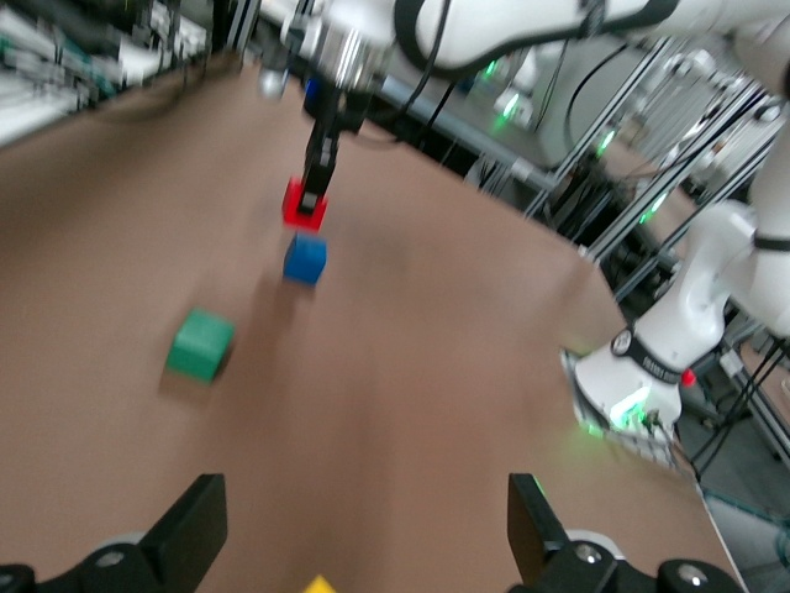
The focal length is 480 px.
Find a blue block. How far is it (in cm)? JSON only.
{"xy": [305, 258], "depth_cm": 69.2}
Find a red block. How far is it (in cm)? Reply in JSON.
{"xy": [291, 216], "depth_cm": 63.8}
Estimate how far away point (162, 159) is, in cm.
75.9
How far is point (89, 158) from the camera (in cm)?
67.7
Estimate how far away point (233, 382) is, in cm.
53.7
